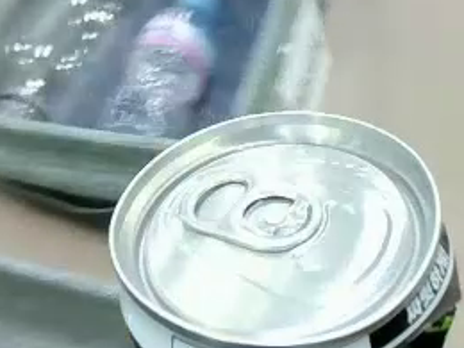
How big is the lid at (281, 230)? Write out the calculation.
True span ≈ 5.1 cm
Endpoints: (111, 230), (439, 230)
Apparent span = 439 - 111 = 328 px
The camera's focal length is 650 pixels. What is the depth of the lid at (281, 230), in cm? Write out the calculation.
Distance from the camera = focal length * true span / apparent span = 650 * 5.1 / 328 = 10.1 cm
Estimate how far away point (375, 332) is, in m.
0.091
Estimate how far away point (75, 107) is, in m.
0.413
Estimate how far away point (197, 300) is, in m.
0.092
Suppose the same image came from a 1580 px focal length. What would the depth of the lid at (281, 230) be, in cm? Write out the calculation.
Distance from the camera = focal length * true span / apparent span = 1580 * 5.1 / 328 = 24.6 cm
